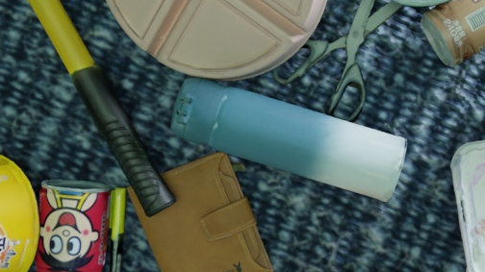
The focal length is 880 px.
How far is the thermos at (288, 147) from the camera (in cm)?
83.0
